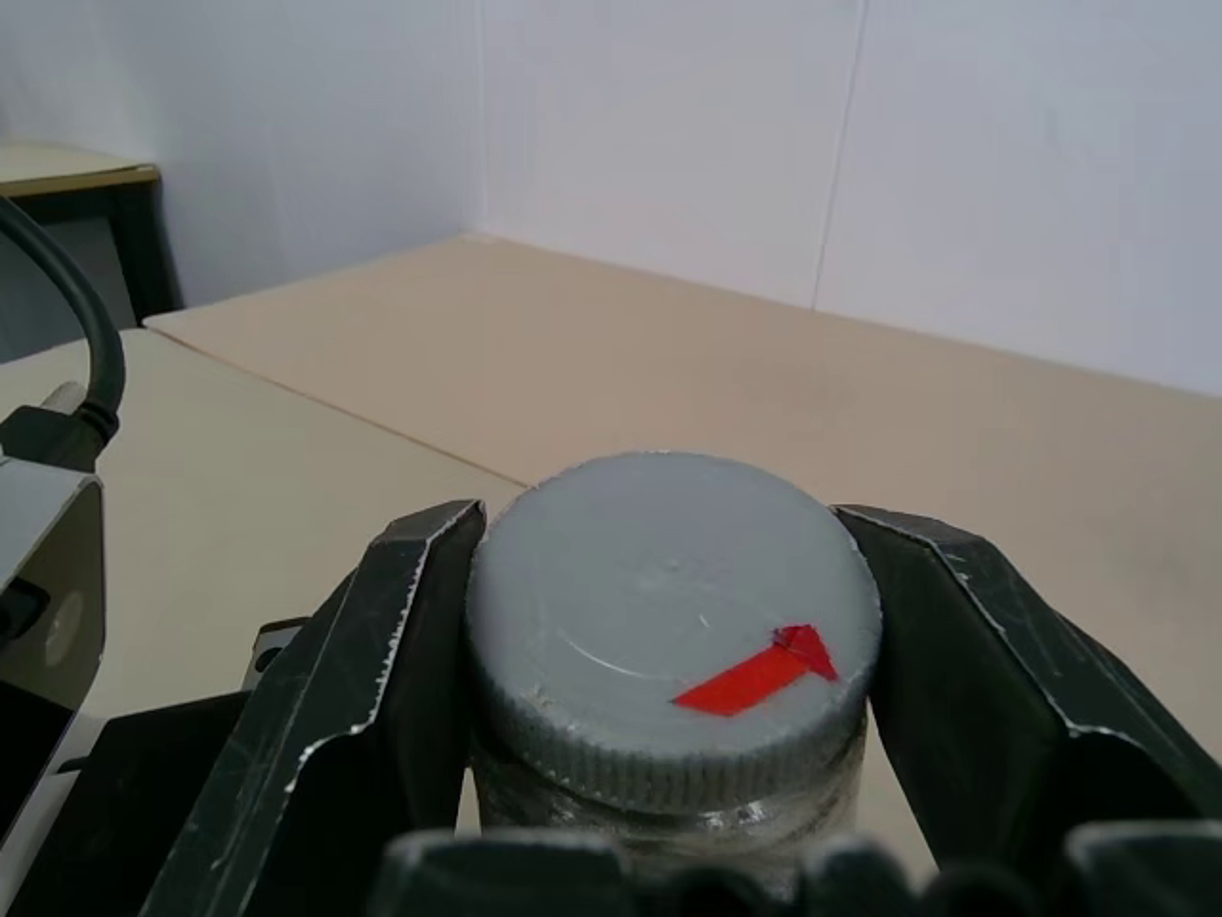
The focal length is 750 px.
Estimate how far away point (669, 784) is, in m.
0.067
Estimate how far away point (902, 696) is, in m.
0.078
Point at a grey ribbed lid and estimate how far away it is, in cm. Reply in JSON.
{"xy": [638, 574], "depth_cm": 8.1}
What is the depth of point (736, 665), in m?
0.072
